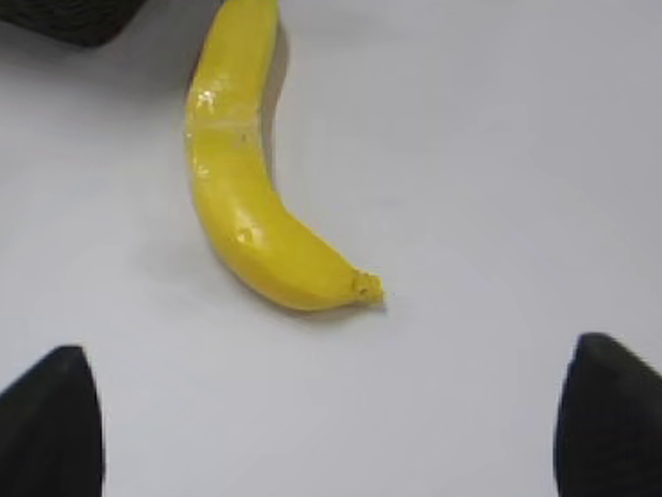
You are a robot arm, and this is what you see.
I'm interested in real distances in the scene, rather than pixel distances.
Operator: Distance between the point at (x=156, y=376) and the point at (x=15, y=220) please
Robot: 10.1 cm
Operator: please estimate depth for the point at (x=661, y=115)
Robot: 43.0 cm
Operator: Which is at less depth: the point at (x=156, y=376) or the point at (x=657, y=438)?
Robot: The point at (x=657, y=438)
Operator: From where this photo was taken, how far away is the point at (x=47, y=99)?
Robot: 42.7 cm
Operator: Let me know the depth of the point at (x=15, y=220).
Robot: 39.2 cm
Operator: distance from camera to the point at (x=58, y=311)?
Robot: 37.0 cm
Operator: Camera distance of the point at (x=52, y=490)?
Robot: 10.2 cm
